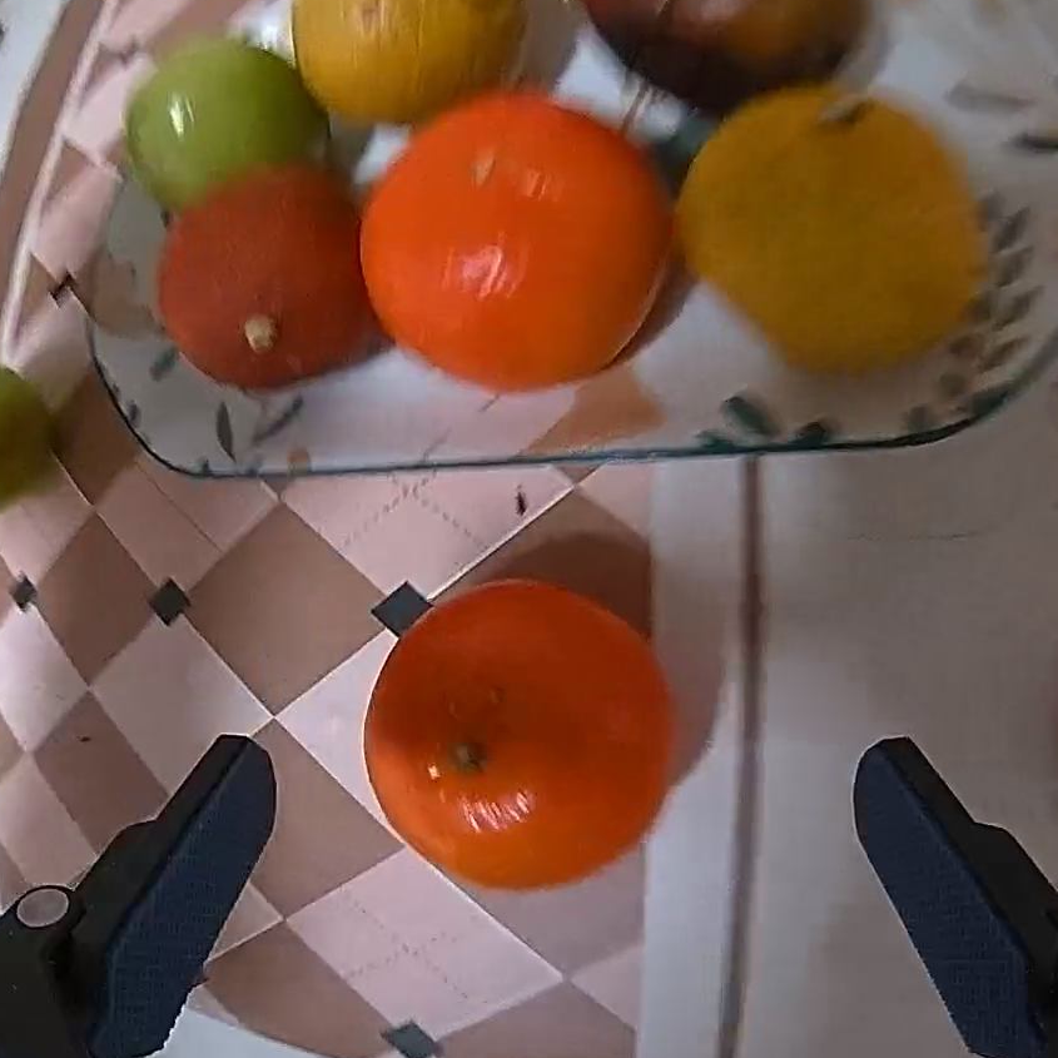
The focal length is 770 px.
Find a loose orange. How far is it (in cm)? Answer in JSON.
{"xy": [518, 734], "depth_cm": 12.9}
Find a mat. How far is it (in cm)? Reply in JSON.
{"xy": [343, 922], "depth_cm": 18.6}
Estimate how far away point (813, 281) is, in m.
0.116
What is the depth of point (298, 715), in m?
0.196
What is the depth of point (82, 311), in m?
0.242
